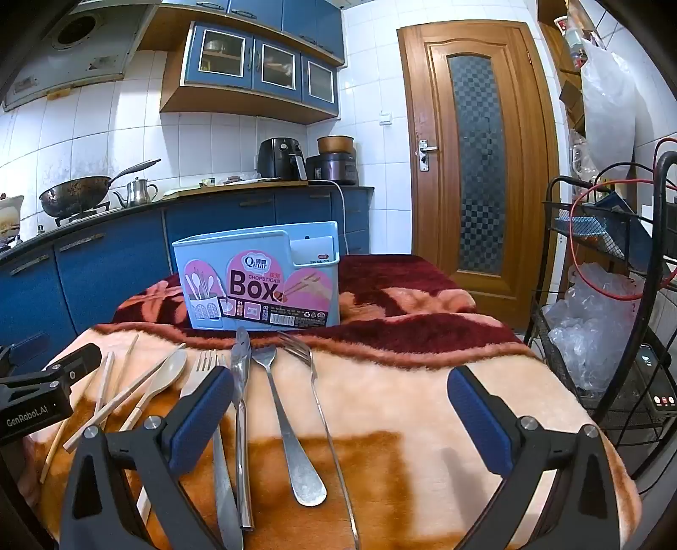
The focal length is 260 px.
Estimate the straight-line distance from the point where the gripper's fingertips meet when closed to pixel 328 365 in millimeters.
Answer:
86

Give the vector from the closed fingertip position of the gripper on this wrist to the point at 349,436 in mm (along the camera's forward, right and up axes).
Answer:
(11, 5, -50)

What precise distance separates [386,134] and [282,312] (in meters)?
1.514

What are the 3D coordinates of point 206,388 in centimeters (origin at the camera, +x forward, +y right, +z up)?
(8.5, -5.0, -3.6)

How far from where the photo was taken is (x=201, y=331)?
269mm

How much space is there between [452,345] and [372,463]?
14.3cm

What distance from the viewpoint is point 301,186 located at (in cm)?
105.6

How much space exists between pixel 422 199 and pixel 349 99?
878 millimetres

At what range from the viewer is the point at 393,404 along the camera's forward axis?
0.538 ft

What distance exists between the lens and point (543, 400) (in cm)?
13.8

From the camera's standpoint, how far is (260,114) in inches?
49.25

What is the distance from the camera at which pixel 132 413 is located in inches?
5.23

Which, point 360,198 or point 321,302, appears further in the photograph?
point 360,198

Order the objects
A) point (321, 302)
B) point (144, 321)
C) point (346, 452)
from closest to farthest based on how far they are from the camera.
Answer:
point (346, 452), point (321, 302), point (144, 321)

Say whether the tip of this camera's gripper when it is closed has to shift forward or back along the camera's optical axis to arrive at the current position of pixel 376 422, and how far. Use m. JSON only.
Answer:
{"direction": "forward", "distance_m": 0.021}

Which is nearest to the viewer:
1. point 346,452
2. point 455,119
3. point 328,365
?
point 346,452

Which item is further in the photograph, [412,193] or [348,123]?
[348,123]

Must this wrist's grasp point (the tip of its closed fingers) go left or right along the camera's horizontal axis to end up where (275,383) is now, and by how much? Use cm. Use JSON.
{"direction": "left", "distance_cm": 5.1}

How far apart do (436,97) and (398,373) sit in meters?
1.480

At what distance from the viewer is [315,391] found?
18.1cm

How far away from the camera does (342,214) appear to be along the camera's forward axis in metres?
1.372

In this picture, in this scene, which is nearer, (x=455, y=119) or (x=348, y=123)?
(x=455, y=119)

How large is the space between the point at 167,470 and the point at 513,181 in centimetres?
149.6

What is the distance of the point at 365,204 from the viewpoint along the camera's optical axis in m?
1.543

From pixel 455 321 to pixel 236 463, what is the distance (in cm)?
24.2

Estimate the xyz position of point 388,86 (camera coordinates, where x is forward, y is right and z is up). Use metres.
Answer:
(1.208, 0.305, 1.283)

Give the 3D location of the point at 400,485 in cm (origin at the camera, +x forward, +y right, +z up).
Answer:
(10.4, 3.2, -9.8)
